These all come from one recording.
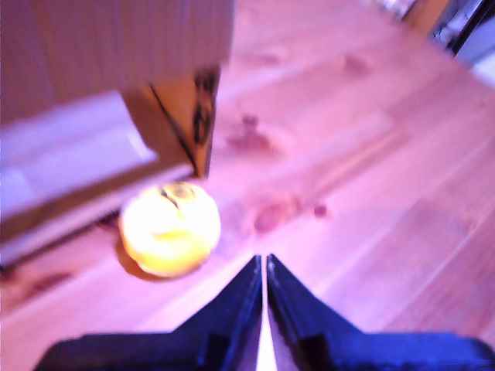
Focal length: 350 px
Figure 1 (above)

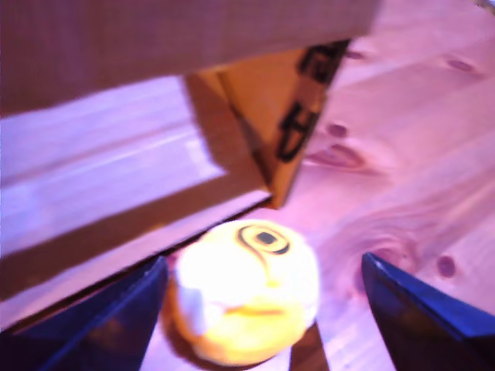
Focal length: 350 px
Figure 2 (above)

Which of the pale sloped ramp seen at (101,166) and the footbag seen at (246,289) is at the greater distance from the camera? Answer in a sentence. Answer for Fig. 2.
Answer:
The pale sloped ramp sits farther back.
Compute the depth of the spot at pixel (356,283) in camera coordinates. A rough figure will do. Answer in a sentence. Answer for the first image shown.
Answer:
That's 10 in.
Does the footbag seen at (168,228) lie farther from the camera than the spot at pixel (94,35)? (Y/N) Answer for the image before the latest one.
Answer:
Y.
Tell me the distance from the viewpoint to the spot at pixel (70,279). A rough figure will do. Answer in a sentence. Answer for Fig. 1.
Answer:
That's 8 in.
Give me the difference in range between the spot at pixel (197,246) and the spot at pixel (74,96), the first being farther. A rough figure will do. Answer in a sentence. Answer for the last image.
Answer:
The spot at pixel (197,246) is farther by 2 in.
